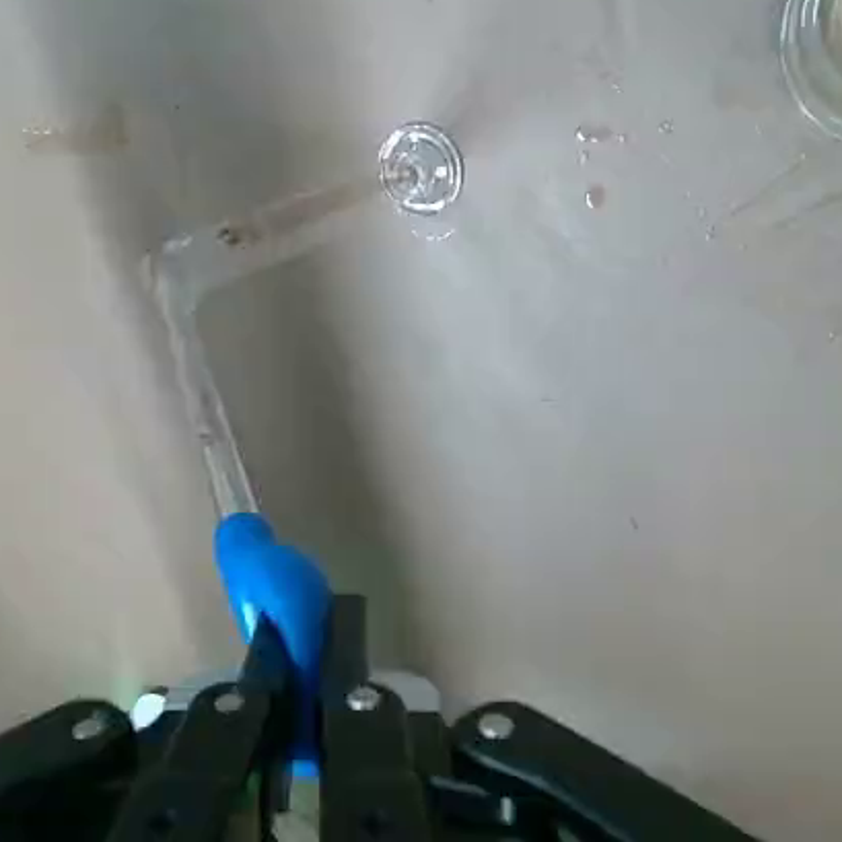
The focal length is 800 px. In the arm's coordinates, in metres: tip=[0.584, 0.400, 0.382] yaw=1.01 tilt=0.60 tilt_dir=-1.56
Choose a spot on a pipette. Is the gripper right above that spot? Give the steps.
Pipette: pixel (239, 534)
Spot straight below the gripper: (685, 205)
Error right in the picture ~ -0.013 m
Error up in the picture ~ 0.021 m (as if seen from straight overhead; perspective puts the point's pixel below the landing spot)
Picture right, in the arm's axes = (cos(yaw), sin(yaw)) = (cos(1.01), sin(1.01)) = (0.532, 0.847)
Picture up, in the arm's axes = (-sin(yaw), cos(yaw)) = (-0.847, 0.532)
Move = error right * picture right + error up * picture up = -0.013 * (0.532, 0.847) + 0.021 * (-0.847, 0.532) = (-0.025, 0.000) m
New position = tip + move = (0.584, 0.400) + (-0.025, 0.000) = (0.559, 0.400) m
Length of the move = sqrt((-0.025)**2 + 0.000**2) = 0.025 m
Lined up (within 0.02 m)? 0.025 >= 0.02, so no
